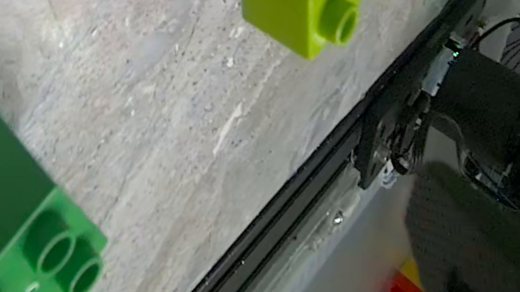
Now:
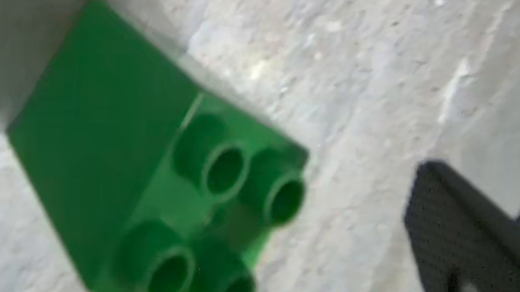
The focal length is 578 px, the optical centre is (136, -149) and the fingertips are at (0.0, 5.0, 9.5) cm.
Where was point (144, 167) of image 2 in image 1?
out of view
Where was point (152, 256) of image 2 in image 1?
out of view
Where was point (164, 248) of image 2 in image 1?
out of view
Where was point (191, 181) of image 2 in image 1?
[29, 262]
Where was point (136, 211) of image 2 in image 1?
out of view
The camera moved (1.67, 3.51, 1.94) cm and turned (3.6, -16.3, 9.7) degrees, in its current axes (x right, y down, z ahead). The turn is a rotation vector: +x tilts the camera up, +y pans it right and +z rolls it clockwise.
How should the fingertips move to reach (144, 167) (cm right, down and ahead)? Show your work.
In image 1: out of view, so can't triangulate
Depth ≈ 8.6 cm
Right of the camera ≈ 0.1 cm
Down from the camera ≈ 4.4 cm
Offset = (right, down, depth) − fingertips = (0.1, 4.4, 8.6) − (0.0, 5.0, 9.5) = (0.1, -0.6, -0.9) cm
Is that point where the fingertips would close? yes
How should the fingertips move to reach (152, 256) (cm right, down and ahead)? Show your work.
In image 1: out of view, so can't triangulate
Depth ≈ 8.2 cm
Right of the camera ≈ 0.2 cm
Down from the camera ≈ 5.4 cm
Offset = (right, down, depth) − fingertips = (0.2, 5.4, 8.2) − (0.0, 5.0, 9.5) = (0.2, 0.4, -1.3) cm
Is that point where the fingertips would close? yes
